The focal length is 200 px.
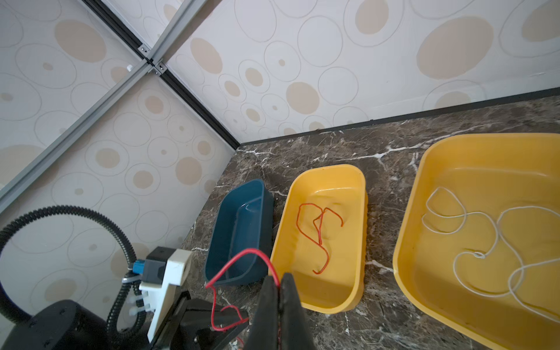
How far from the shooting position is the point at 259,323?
65mm

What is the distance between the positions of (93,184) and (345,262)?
2.347ft

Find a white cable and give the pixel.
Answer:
[481, 255]

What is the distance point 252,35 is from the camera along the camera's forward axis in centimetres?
48.8

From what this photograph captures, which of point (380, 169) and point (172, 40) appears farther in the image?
point (172, 40)

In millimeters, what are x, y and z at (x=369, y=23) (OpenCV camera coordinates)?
(173, -271, 378)

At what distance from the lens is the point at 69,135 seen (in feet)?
1.723

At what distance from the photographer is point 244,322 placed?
0.839 ft

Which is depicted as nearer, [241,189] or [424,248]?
[424,248]

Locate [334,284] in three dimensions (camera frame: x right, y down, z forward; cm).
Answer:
(9.4, 18.1, 33.9)

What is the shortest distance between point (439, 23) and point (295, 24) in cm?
26.8

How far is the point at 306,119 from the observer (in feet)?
2.101

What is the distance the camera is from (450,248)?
0.278 meters

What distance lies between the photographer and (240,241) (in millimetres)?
530

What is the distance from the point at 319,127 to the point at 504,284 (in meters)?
0.507

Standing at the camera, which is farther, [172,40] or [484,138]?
[172,40]

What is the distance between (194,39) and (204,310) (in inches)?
24.76

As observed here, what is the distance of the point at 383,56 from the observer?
412 mm
